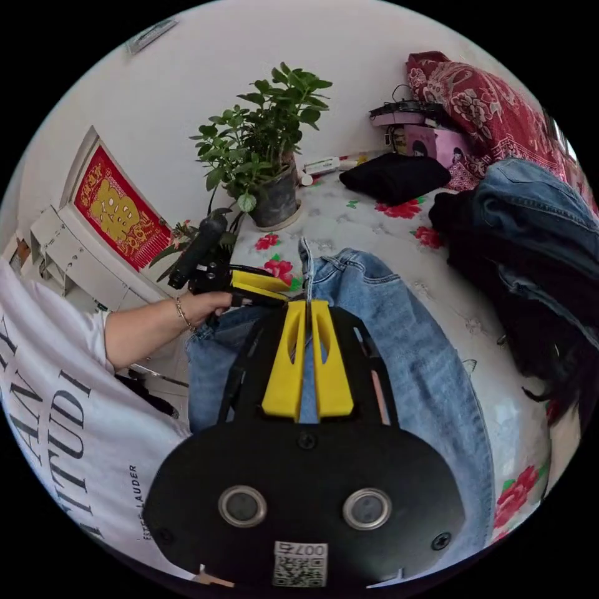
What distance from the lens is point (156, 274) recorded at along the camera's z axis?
1.379 m

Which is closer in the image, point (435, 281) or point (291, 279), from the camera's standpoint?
point (435, 281)

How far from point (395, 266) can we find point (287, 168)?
15.28 inches

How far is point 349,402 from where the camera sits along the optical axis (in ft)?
0.199

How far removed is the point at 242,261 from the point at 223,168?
0.271m

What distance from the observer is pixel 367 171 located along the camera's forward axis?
0.432 metres

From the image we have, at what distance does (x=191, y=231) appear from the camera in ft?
2.689

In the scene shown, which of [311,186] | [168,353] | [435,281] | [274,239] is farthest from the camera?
[168,353]

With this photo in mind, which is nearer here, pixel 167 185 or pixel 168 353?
pixel 167 185

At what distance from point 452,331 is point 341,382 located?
272mm

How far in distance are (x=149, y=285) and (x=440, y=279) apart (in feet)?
6.944

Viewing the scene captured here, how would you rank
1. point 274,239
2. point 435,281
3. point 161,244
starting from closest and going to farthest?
1. point 435,281
2. point 274,239
3. point 161,244

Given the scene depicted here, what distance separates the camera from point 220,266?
0.244 m

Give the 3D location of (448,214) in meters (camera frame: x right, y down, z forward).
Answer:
(0.271, -0.169, 0.230)

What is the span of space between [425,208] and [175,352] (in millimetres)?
2398

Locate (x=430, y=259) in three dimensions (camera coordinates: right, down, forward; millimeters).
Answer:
(264, -96, 296)

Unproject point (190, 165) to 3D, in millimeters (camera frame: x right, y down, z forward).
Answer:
(-585, -749, 646)

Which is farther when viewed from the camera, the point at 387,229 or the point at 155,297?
the point at 155,297

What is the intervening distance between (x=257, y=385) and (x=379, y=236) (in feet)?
1.362

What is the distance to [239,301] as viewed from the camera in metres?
0.256

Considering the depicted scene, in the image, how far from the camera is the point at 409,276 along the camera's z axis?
296 mm

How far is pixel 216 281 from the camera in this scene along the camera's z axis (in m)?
0.242

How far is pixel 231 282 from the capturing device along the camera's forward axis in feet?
0.835
